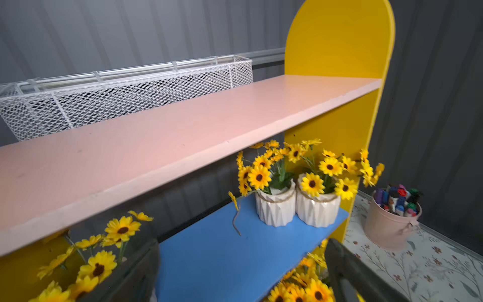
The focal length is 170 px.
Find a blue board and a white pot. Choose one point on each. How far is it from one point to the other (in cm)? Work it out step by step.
Blue board: pixel (217, 265), depth ≈ 31.8 cm
White pot: pixel (317, 210), depth ≈ 33.9 cm
Gap across the image ≈ 21.9 cm
Depth gap = 33.9 − 31.8 = 2.1 cm
Straight-line distance = √(gap across the image² + depth gap²) = √(21.9² + 2.1²) = 22.0 cm
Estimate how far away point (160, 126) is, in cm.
19.1
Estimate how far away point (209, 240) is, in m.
0.36
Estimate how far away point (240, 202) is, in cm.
44.5
